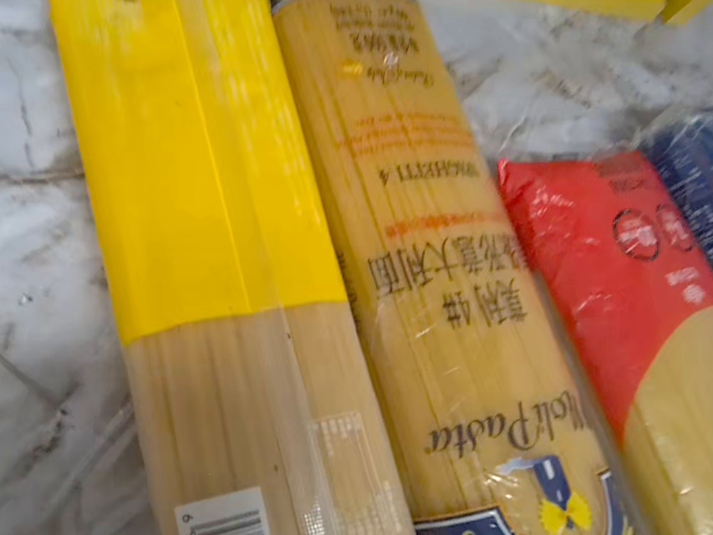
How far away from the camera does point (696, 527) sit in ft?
0.737

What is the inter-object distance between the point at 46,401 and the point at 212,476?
0.199 ft

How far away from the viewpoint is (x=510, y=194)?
257 mm

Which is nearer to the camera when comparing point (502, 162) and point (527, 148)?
point (502, 162)

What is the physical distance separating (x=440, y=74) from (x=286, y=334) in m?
0.138

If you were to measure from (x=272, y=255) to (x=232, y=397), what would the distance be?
0.045 m

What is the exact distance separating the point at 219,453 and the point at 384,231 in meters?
0.097

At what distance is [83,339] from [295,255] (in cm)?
7.5

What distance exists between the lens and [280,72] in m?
0.215

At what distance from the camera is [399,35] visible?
25.1 cm

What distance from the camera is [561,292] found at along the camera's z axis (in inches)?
9.69

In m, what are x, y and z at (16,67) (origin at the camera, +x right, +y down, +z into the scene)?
(-0.130, -0.072, 0.194)

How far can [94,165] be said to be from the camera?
16.9 centimetres

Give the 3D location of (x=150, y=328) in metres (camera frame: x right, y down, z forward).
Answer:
(-0.061, 0.017, 0.157)

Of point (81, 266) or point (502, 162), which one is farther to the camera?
point (502, 162)

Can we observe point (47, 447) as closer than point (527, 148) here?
Yes

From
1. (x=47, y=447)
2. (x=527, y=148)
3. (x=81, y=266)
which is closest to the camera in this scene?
(x=47, y=447)

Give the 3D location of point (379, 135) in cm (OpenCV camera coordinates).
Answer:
(0.6, -4.6, 22.3)

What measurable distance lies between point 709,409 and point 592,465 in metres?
0.057

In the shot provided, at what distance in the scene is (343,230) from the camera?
21.3cm

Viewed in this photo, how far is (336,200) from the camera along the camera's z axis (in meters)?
0.216

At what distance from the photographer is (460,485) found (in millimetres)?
188

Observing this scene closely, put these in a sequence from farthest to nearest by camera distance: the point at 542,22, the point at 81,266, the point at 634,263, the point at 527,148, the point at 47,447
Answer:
1. the point at 542,22
2. the point at 527,148
3. the point at 634,263
4. the point at 81,266
5. the point at 47,447
